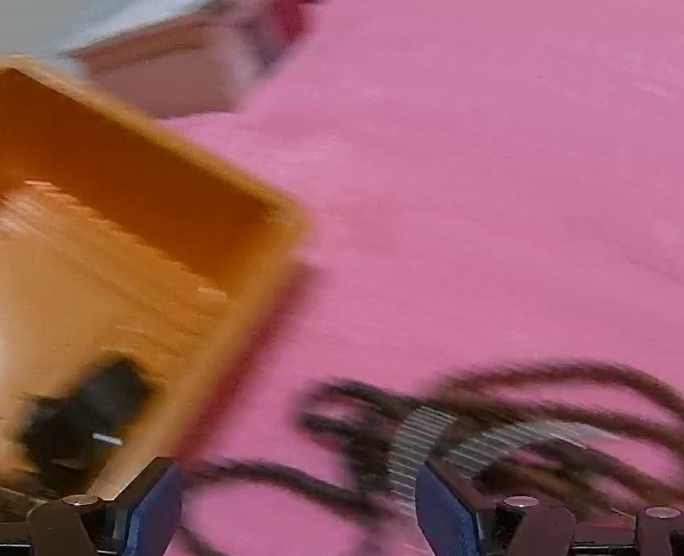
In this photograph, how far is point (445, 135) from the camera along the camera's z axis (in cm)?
42.3

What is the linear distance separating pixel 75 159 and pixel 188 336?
0.124 m

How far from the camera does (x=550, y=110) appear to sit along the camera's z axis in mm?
422

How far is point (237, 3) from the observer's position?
1.824 ft

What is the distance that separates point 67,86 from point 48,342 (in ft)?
0.468

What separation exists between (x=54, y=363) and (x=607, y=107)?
0.380m

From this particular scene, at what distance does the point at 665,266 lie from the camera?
28.0 centimetres

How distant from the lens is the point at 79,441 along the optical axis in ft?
0.789

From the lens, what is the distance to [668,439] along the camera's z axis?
0.689 ft

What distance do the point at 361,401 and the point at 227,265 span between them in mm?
125

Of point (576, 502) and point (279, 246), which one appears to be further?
point (279, 246)

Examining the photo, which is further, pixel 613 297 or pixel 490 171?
pixel 490 171

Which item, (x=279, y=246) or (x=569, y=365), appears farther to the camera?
(x=279, y=246)

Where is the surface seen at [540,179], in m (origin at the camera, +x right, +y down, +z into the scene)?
(0.115, -0.058, 0.359)

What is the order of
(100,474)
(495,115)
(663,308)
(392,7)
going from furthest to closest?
(392,7) > (495,115) > (663,308) > (100,474)

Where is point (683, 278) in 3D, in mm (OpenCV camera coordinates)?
(159, -2, 270)

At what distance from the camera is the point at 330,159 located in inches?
17.22

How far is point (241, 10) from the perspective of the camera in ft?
1.858

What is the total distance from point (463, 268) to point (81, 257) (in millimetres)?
205

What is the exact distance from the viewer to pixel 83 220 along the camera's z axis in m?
0.352

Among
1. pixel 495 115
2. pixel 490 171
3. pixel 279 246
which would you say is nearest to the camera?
pixel 279 246

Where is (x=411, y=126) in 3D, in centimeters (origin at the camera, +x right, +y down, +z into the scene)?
(4.9, -10.7, 44.6)

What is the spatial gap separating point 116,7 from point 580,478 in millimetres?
1370
